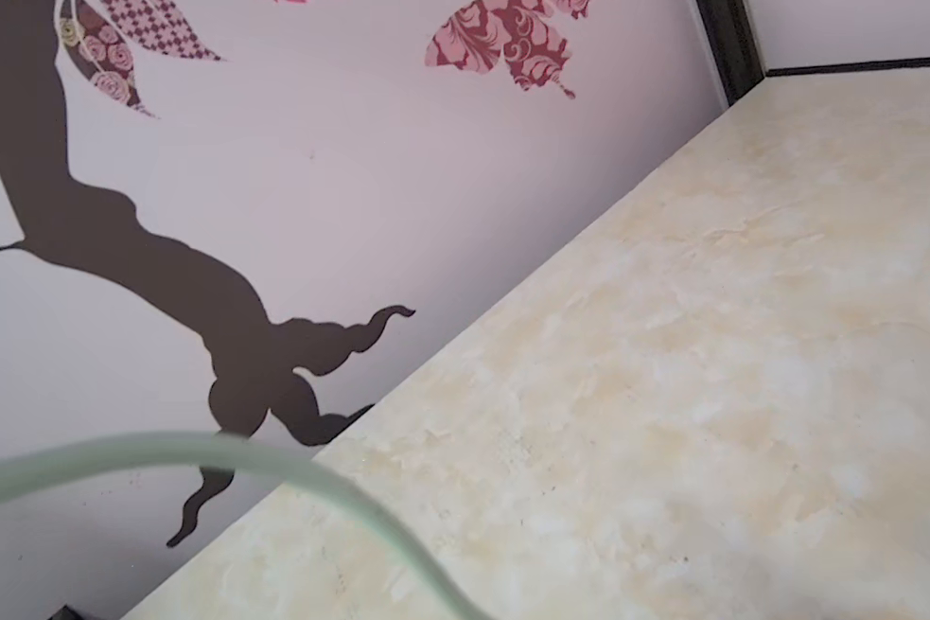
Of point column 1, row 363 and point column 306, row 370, point column 306, row 370 is lower.
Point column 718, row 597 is 0 millimetres above the table.
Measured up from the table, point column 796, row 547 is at 0 millimetres.
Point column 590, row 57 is 90 millimetres above the table.
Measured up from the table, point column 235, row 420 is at 28 millimetres.
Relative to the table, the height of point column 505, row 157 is 65 millimetres.
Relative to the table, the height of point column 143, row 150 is 216 millimetres.
